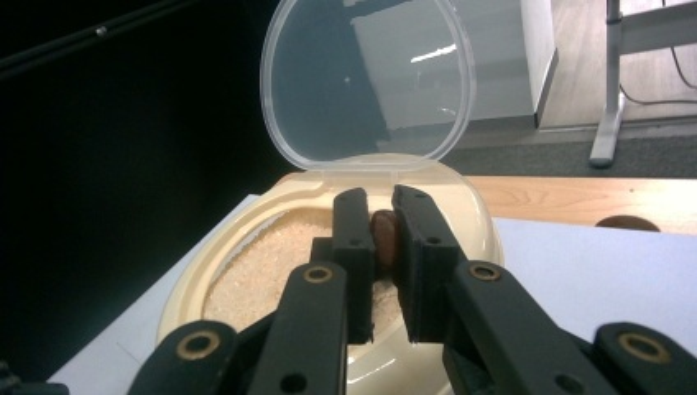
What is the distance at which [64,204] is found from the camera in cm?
96.1

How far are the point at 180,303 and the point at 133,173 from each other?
1053mm

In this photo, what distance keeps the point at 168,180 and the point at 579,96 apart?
1886 millimetres

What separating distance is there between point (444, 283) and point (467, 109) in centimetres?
12.8

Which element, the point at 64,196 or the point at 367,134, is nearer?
the point at 367,134

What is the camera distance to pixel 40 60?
2.947ft

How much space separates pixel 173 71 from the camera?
1160 mm

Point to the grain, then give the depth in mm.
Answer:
(265, 269), 227 mm

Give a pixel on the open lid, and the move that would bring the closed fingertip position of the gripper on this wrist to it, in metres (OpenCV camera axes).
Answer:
(367, 84), offset (0.004, -0.079, 0.111)

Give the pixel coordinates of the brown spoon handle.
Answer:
(382, 236)

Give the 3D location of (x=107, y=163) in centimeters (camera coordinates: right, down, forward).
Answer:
(-69.7, -10.0, 103.1)

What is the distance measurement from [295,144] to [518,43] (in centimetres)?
159.7

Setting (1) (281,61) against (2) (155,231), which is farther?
(2) (155,231)

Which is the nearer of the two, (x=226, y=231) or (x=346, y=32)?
(x=346, y=32)

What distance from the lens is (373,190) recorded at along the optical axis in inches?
9.24

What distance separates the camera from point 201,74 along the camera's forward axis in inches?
48.70

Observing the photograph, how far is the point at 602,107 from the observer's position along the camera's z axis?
63.31 inches

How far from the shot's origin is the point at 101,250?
103.5 cm

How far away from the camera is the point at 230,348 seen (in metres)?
0.06

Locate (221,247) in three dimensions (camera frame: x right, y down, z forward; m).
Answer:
(-0.088, 0.035, 0.250)
